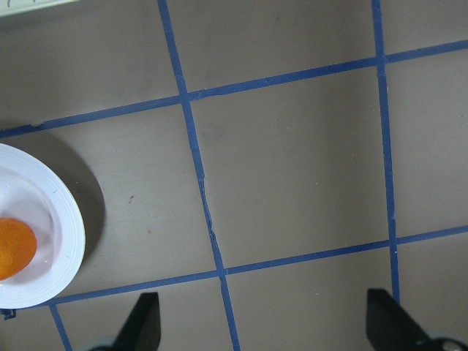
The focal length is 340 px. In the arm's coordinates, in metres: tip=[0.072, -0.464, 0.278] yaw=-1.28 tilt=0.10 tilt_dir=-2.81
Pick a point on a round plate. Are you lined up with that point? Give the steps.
Round plate: pixel (34, 197)
Going straight down, the gripper lands at: (244, 178)
Error right in the image ≈ -0.265 m
Error up in the image ≈ -0.019 m
Image right, in the arm's axes = (cos(yaw), sin(yaw)) = (cos(-1.28), sin(-1.28)) = (0.287, -0.958)
Image up, in the arm's axes = (-sin(yaw), cos(yaw)) = (0.958, 0.287)
Move = error right × image right + error up × image up = -0.265 × (0.287, -0.958) + (-0.019) × (0.958, 0.287) = (-0.094, 0.248) m
New position = tip + move = (0.072, -0.464) + (-0.094, 0.248) = (-0.022, -0.216) m
Length of the move = √((-0.094)² + 0.248²) = 0.265 m
Lined up (within 0.02 m)? 0.265 ≥ 0.02, so no
